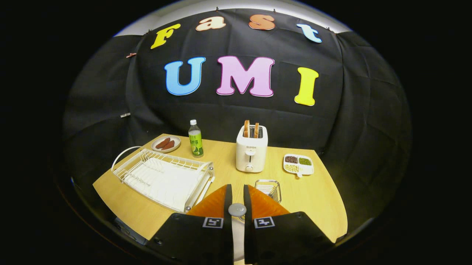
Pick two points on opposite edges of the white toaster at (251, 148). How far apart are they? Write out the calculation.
Actual span ~ 11.4 cm
Edge pixels: (236, 148), (266, 149)
Span in the image = sqrt((266 - 236)**2 + (149 - 148)**2) = 30 px
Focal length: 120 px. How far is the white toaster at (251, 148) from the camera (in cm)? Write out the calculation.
Depth = focal length * actual span / span in the image = 120 * 11.4 / 30 = 45.6 cm
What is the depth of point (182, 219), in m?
0.059
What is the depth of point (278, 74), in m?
0.596
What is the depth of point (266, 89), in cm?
64.4
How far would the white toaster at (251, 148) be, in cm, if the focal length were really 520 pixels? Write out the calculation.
Depth = focal length * actual span / span in the image = 520 * 11.4 / 30 = 197.6 cm
